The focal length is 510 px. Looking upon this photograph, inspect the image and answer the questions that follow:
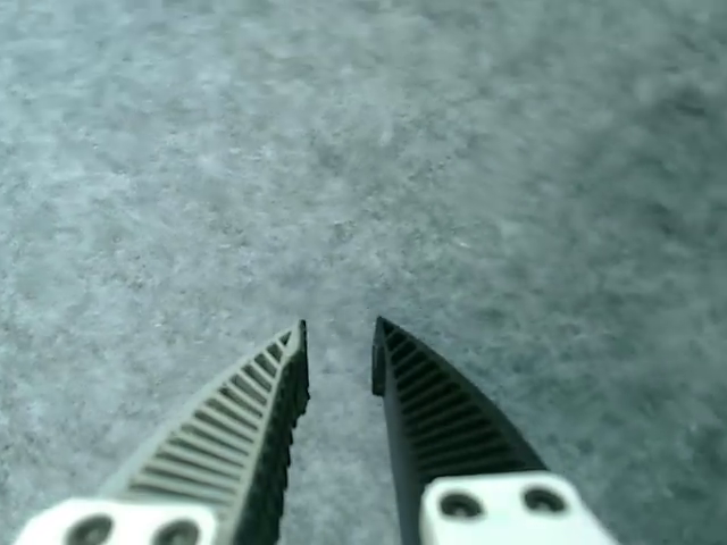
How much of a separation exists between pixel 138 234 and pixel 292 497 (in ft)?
0.303

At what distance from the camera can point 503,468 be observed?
0.084 meters

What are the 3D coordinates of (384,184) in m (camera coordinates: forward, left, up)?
(0.150, -0.007, 0.026)

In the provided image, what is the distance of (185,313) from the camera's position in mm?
156

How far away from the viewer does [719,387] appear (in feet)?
0.457

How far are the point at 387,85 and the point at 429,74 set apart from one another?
0.041ft

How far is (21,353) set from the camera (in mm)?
162

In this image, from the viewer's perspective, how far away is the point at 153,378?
15.7cm

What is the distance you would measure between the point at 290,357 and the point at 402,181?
0.064 m

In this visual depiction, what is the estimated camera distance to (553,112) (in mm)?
145

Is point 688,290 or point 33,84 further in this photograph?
point 33,84

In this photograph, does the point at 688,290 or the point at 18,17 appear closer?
the point at 688,290

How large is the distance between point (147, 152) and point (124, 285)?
4.1 centimetres

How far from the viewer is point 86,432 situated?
0.160 meters

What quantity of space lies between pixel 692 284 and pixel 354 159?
0.328ft

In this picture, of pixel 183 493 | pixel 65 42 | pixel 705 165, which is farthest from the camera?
pixel 65 42

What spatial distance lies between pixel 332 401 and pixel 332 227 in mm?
51

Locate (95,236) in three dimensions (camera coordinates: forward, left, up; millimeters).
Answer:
(159, 82, 12)

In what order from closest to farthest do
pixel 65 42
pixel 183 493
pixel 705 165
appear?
pixel 183 493, pixel 705 165, pixel 65 42

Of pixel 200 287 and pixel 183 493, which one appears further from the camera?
pixel 200 287

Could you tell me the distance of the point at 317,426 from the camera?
0.152 meters

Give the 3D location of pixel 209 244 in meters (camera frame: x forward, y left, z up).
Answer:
(0.155, 0.046, 0.009)

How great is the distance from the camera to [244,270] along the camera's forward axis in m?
0.154
